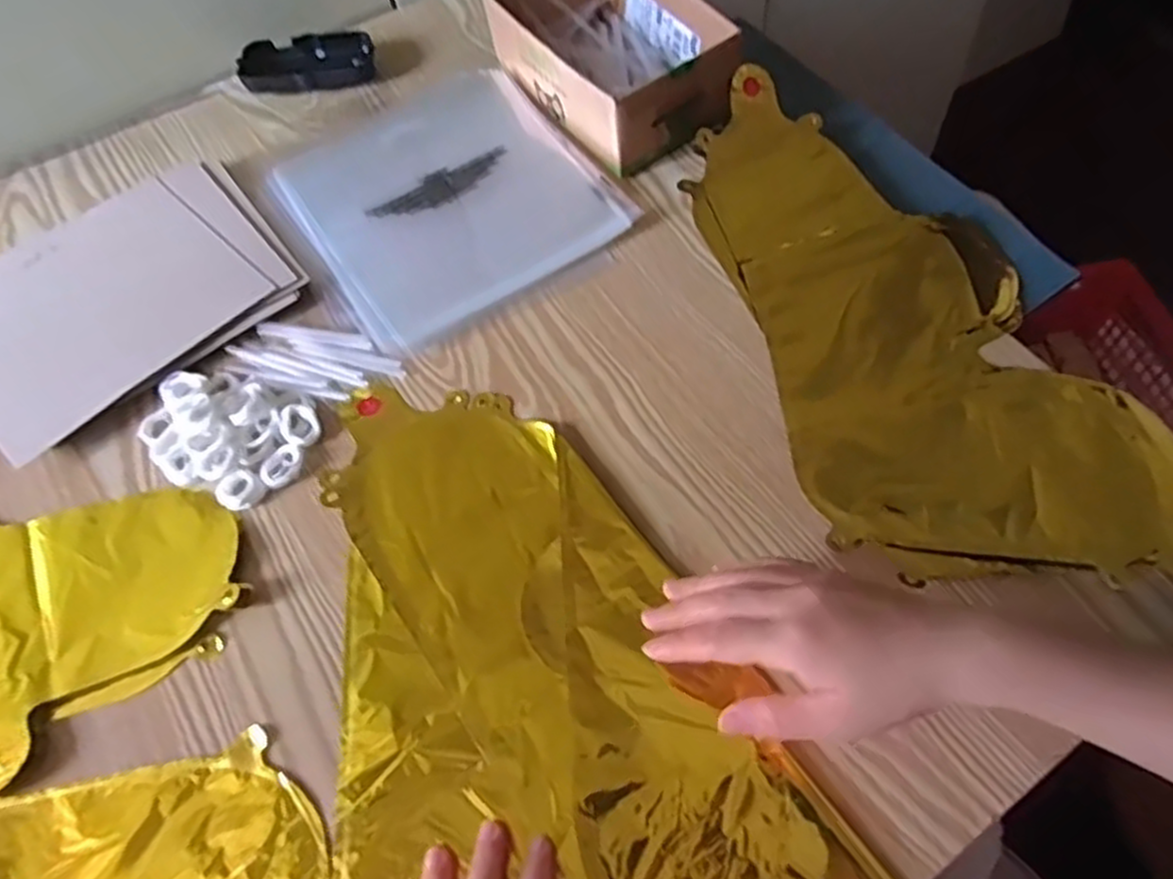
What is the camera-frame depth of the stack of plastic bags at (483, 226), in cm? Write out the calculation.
Opposite edges: (327, 272), (570, 142)
True span parallel to the image plane ≈ 20.8 cm
Span in pixels = sqrt((570 - 327)^2 + (272 - 142)^2) = 276 px
Focal length ≈ 760 px
Depth = focal length * true span / span in pixels = 760 * 20.8 / 276 = 57.3 cm
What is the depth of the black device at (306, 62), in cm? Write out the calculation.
Opposite edges: (237, 69), (374, 57)
True span parallel to the image plane ≈ 11.7 cm
Span in pixels = sqrt((374 - 237)^2 + (69 - 57)^2) = 138 px
Depth = focal length * true span / span in pixels = 760 * 11.7 / 138 = 64.4 cm
